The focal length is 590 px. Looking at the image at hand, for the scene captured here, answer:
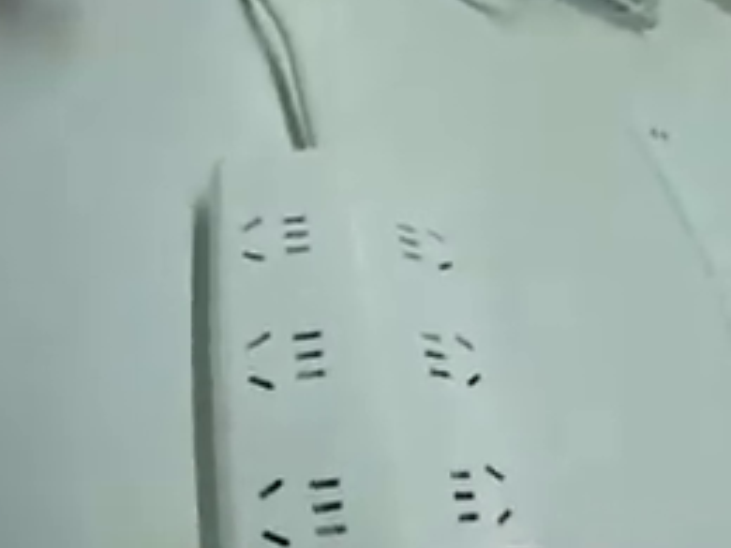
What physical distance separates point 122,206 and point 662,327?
261mm

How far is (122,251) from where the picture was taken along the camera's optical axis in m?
0.22

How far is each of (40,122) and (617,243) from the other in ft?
0.99

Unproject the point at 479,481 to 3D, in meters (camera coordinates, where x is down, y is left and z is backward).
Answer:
(0.060, -0.034, -0.164)

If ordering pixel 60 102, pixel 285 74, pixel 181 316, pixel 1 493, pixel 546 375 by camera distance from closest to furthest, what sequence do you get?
pixel 1 493 → pixel 181 316 → pixel 546 375 → pixel 60 102 → pixel 285 74

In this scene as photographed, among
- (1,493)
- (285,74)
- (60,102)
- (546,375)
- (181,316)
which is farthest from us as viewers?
(285,74)

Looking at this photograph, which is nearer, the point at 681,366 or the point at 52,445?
the point at 52,445

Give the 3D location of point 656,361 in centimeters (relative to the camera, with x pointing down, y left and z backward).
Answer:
(3.7, -14.1, -26.2)

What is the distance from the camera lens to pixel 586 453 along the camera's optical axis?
8.68 inches

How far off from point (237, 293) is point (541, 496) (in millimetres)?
133

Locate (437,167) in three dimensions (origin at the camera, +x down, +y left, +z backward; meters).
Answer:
(-0.055, -0.036, -0.296)

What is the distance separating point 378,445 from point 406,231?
8.7 centimetres

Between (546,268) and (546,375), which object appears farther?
(546,268)

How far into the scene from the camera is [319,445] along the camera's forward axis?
0.522 ft

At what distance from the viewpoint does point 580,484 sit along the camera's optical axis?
0.694ft

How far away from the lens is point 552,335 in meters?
0.25

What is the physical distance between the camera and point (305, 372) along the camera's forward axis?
0.17m

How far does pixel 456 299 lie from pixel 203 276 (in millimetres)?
96

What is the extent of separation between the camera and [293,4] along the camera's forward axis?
1.193 ft

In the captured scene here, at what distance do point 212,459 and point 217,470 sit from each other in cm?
1.8

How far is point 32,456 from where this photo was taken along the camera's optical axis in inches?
6.54

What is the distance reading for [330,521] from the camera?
145mm

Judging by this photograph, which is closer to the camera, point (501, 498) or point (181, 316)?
point (501, 498)
